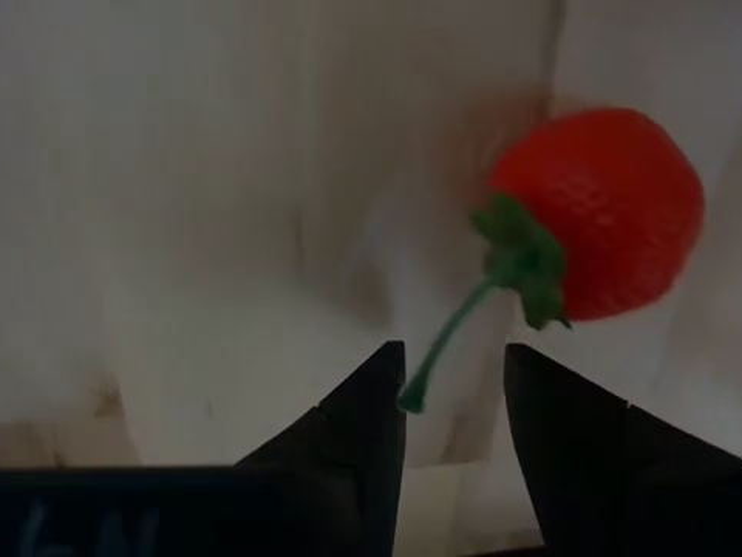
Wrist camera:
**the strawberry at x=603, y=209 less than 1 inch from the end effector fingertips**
No

